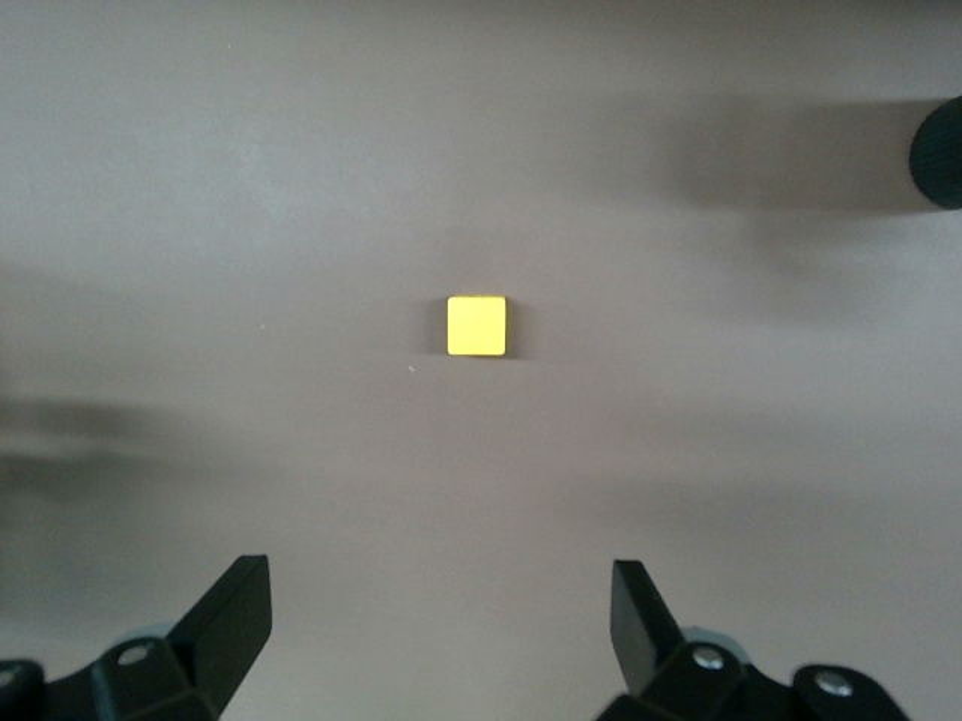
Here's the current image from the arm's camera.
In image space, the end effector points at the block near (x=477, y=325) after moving up.
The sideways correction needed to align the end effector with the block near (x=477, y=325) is 0.3 inches to the right.
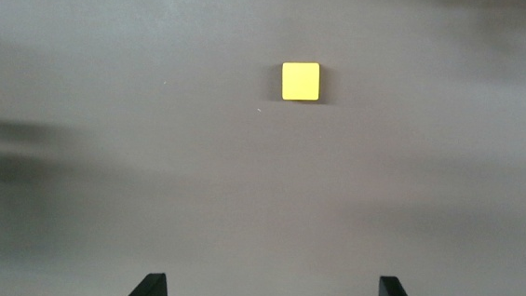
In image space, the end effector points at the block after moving up.
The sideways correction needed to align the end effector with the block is 0.5 inches to the right.
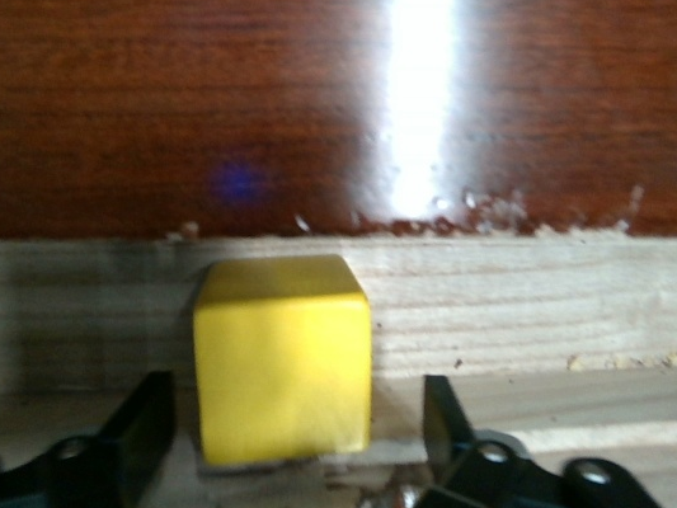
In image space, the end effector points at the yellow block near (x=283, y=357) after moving up.
